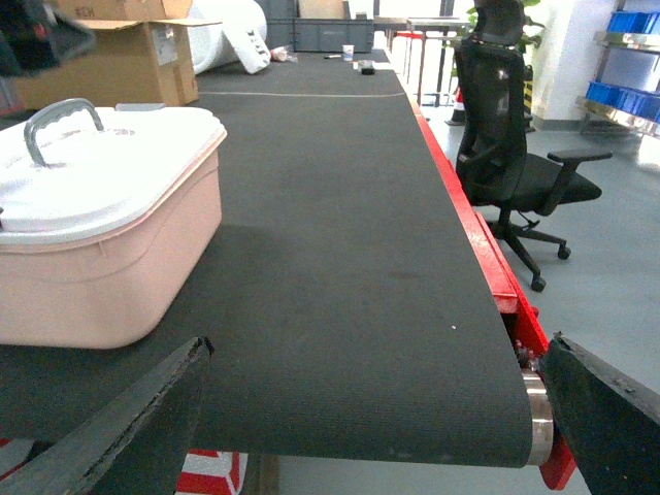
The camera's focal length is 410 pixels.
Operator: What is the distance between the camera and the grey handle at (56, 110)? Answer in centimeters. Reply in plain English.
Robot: The z-distance from the camera to the grey handle at (56, 110) is 39.7 centimeters.
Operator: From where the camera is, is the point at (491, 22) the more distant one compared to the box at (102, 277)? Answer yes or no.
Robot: Yes.
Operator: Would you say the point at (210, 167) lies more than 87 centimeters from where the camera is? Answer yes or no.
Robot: No.
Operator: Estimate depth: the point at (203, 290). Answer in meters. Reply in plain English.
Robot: Measured from the camera, the point at (203, 290) is 0.483 meters away.
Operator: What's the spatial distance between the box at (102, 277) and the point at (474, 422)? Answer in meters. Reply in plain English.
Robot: Straight-line distance, the box at (102, 277) to the point at (474, 422): 0.335 meters.
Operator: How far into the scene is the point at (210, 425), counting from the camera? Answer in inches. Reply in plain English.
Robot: Looking through the camera, the point at (210, 425) is about 14.2 inches away.
